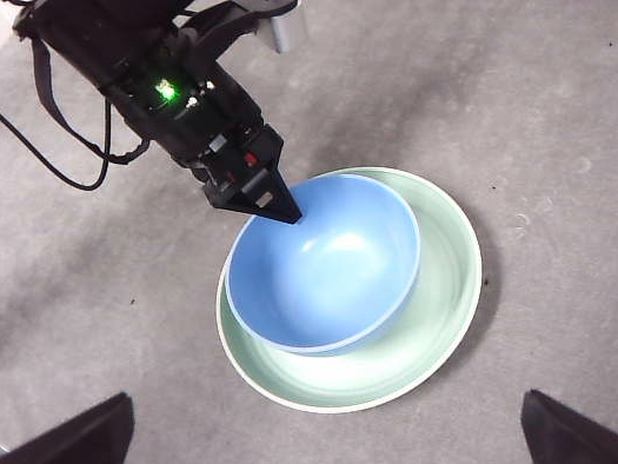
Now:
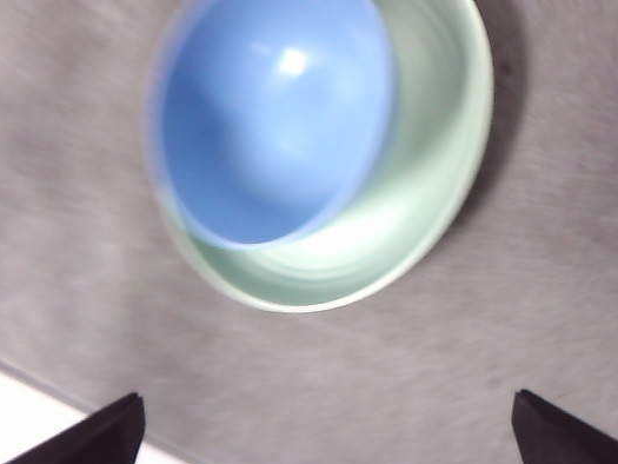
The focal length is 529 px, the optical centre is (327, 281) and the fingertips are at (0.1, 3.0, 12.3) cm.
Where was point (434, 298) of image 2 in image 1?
[417, 428]
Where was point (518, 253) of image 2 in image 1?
[485, 404]
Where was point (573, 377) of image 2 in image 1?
out of view
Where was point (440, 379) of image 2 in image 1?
out of view
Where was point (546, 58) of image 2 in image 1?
[514, 282]
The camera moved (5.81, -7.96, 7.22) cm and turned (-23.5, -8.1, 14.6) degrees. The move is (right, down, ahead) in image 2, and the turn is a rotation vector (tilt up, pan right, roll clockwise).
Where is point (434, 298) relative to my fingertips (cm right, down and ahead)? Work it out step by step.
In image 1: (417, 428)
Lens distortion: small
Corrected for the turn = (417, 428) rotated by (23.5, 8.1, -14.6) degrees = (501, 172)
Disparity in y = 172 − 298 = -126 px
Pixels from centre = 172 − 281 = -109 px
Depth = (focal length × move down − pixels from centre × move ahead) / disparity = (529 × (-7.96) − (-109) × 7.22) / (-126) = (-4210.84 − (-786.98)) / (-126) = -3423.86 / (-126) = 27.2 cm
Right of the camera = (x − centre x) × depth / focal length = (434 − 327) × 27.2 / 529 = 5.5 cm
Down from the camera = (y − centre y) × depth / focal length = (298 − 281) × 27.2 / 529 = 0.9 cm
Offset = (right, down, depth) − fingertips = (5.5, 0.9, 27.2) − (0.1, 3.0, 12.3) = (5.4, -2.1, 14.9) cm
Between the fingers? no
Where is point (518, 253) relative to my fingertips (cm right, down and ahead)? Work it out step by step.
In image 1: (485, 404)
Lens distortion: small
Corrected for the turn = (485, 404) rotated by (23.5, 8.1, -14.6) degrees = (571, 129)
Disparity in y = 129 − 253 = -124 px
Pixels from centre = 129 − 281 = -152 px
Depth = (focal length × move down − pixels from centre × move ahead) / disparity = (529 × (-7.96) − (-152) × 7.22) / (-124) = (-4210.84 − (-1097.44)) / (-124) = -3113.4 / (-124) = 25.1 cm
Right of the camera = (x − centre x) × depth / focal length = (518 − 327) × 25.1 / 529 = 9.1 cm
Down from the camera = (y − centre y) × depth / focal length = (253 − 281) × 25.1 / 529 = -1.3 cm
Offset = (right, down, depth) − fingertips = (9.1, -1.3, 25.1) − (0.1, 3.0, 12.3) = (9.0, -4.3, 12.8) cm
Between the fingers? no
